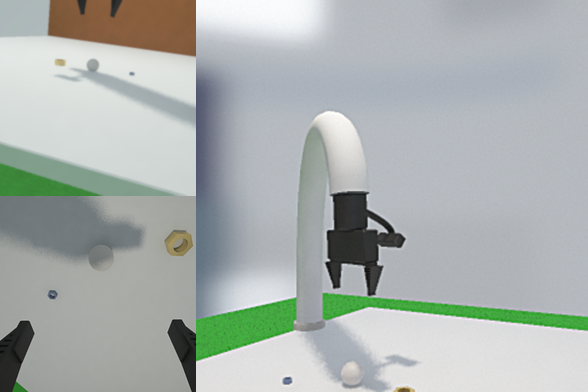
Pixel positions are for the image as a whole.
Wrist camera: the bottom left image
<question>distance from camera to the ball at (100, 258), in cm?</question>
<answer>In this image, the depth of the ball at (100, 258) is roughly 21.7cm.</answer>
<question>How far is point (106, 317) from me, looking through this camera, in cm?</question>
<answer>Point (106, 317) is at a depth of 33.5cm.</answer>
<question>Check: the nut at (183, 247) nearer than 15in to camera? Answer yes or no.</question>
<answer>Yes.</answer>
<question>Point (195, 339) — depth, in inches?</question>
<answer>The estimated depth of point (195, 339) from the camera is 3.7in.</answer>
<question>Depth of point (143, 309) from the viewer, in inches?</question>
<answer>The depth of point (143, 309) is 12.6in.</answer>
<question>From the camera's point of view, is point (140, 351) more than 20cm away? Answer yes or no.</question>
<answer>Yes.</answer>
